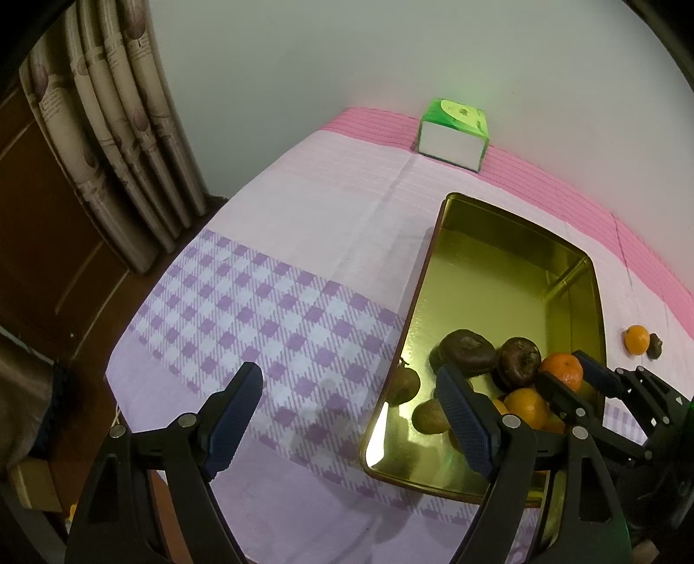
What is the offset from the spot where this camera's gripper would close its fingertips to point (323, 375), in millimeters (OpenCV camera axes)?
(-17, 23, 55)

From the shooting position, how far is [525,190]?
12.24 inches

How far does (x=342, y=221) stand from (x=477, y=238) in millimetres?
140

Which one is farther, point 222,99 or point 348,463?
point 222,99

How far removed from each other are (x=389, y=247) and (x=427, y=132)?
199 mm

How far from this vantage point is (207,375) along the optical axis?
0.183 m

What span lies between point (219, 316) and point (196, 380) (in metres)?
0.058

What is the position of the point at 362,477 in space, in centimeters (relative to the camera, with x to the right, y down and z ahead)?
(1.0, 12.3, 14.9)

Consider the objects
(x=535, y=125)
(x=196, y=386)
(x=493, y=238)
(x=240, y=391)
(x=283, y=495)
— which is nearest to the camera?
(x=240, y=391)

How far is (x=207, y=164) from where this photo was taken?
2.554ft

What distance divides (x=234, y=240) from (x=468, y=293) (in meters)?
0.230

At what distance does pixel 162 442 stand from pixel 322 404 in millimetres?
129

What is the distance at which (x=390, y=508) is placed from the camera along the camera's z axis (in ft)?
0.448

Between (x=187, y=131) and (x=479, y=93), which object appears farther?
(x=187, y=131)

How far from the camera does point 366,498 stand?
141 mm

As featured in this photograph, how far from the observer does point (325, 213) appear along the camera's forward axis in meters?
0.267

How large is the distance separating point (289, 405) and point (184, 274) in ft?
0.542

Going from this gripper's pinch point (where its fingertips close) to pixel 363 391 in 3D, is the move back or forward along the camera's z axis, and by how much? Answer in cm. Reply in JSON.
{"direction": "forward", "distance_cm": 4.9}

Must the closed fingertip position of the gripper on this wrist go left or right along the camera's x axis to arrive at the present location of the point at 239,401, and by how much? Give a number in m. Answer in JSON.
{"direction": "left", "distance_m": 0.038}

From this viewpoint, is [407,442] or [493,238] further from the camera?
[493,238]

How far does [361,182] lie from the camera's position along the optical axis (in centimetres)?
29.5

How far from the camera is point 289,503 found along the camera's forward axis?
0.138 m

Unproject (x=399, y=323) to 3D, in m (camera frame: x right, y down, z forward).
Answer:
(0.040, 0.024, 0.207)

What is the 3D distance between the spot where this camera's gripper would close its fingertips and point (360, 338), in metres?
0.070

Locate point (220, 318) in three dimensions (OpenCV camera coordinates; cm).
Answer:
(-10.8, 2.1, 20.7)

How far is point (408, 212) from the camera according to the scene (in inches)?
10.60

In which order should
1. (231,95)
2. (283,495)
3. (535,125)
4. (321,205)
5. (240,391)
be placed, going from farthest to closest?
(231,95), (535,125), (321,205), (283,495), (240,391)
